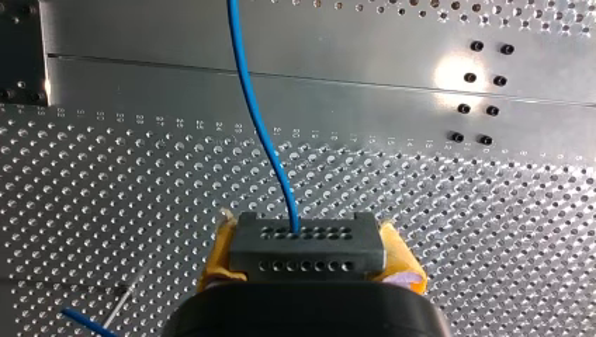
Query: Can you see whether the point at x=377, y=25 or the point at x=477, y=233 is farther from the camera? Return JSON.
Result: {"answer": "point at x=477, y=233"}
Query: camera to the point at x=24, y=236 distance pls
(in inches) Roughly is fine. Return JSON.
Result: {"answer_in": 19}
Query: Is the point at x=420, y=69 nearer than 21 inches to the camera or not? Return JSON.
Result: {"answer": true}
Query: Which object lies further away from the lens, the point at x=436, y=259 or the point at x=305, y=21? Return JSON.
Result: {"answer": "point at x=436, y=259"}
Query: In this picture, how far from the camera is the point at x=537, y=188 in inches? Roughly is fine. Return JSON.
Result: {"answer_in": 18}
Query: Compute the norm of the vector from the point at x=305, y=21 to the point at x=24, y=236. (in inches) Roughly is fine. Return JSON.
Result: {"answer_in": 15}
